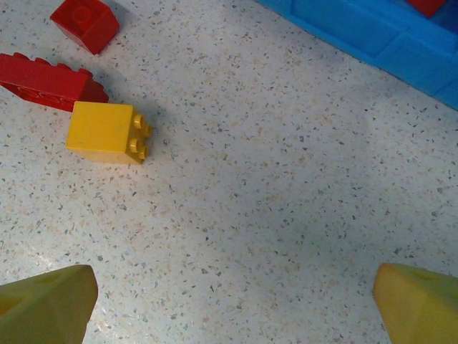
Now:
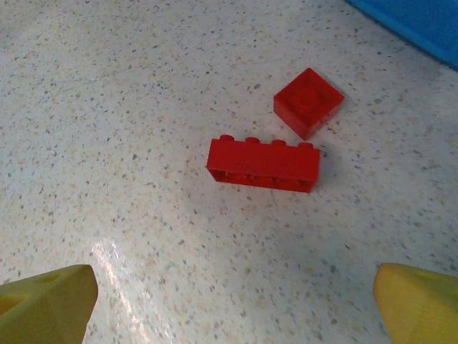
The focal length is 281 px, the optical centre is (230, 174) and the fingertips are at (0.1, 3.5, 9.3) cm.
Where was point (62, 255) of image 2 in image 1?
out of view
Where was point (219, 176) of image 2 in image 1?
[18, 93]
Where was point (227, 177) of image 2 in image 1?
[24, 93]
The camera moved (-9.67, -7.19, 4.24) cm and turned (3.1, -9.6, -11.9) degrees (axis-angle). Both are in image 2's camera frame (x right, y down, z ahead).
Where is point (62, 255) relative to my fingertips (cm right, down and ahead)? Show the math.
In image 1: out of view, so can't triangulate
Depth by eye ≈ 19.4 cm
Right of the camera = (x - centre x) × depth / focal length = (62 - 230) × 19.4 / 281 = -11.6 cm
Down from the camera = (y - centre y) × depth / focal length = (255 - 174) × 19.4 / 281 = 5.6 cm
Offset = (right, down, depth) - fingertips = (-11.6, 5.6, 19.4) - (0.1, 3.5, 9.3) = (-11.7, 2.1, 10.1) cm
Between the fingers? no
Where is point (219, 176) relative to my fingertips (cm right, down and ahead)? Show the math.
In image 1: (18, 93)
Lens distortion: small
Without the rotation = (18, 93) rotated by (-3.1, 9.6, 11.9) degrees = (103, 83)
Parallax in x = 103 - 219 = -116 px
Pixels from centre = 103 - 230 = -127 px
Depth = (focal length × move right - pixels from centre × move ahead) / parallax = (281 × (-9.67) - (-127) × 4.24) / (-116) = (-2717.27 - (-538.48)) / (-116) = -2178.79 / (-116) = 18.8 cm
Right of the camera = (x - centre x) × depth / focal length = (219 - 230) × 18.8 / 281 = -0.7 cm
Down from the camera = (y - centre y) × depth / focal length = (176 - 174) × 18.8 / 281 = 0.1 cm
Offset = (right, down, depth) - fingertips = (-0.7, 0.1, 18.8) - (0.1, 3.5, 9.3) = (-0.8, -3.4, 9.5) cm
Between the fingers? no
